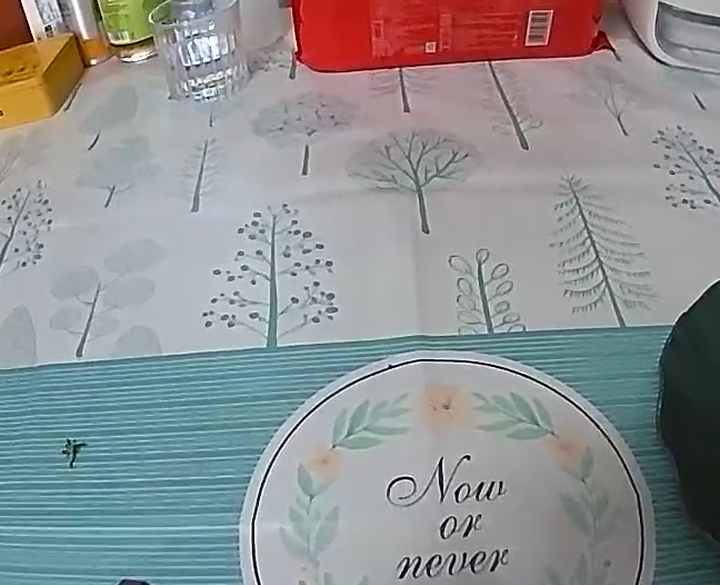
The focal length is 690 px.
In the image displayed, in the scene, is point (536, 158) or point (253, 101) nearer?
point (536, 158)

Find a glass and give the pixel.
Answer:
(201, 48)

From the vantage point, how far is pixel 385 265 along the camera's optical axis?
0.436m

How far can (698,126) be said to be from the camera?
0.529 metres

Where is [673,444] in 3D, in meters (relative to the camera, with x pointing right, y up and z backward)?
(0.152, -0.071, -0.301)

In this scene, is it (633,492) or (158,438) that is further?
(158,438)

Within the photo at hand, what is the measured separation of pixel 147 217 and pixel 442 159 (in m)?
0.224

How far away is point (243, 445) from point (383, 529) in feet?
0.295

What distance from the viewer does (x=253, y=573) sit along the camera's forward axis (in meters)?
0.303

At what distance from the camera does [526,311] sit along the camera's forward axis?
1.310 ft

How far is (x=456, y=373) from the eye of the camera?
0.373 meters

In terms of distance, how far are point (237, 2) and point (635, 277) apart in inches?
16.77

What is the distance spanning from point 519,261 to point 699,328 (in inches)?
4.86

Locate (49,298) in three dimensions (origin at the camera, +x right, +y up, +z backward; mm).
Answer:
(-218, 2, -446)

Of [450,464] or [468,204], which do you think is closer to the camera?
[450,464]

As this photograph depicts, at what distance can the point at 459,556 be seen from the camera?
0.984 ft

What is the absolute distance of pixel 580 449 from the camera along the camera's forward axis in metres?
0.332

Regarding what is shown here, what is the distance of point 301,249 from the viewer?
0.452 m
